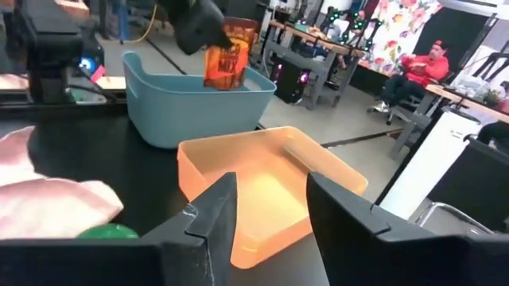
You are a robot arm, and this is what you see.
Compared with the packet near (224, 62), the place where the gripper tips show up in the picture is lower.
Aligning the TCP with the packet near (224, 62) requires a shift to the left.
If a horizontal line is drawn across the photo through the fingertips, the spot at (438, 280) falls below it.
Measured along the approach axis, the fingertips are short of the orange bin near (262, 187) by 0.287 metres.
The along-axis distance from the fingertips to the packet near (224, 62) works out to 0.357 metres.
